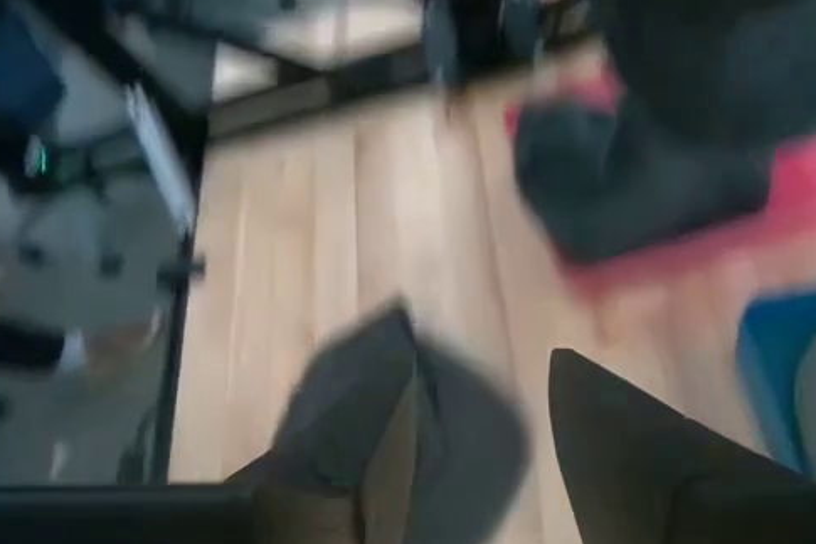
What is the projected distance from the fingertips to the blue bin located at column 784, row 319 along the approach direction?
Roughly 26.0 centimeters

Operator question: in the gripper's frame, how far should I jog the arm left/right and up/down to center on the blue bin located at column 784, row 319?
Right: 24.1 centimeters / down: 10.7 centimeters

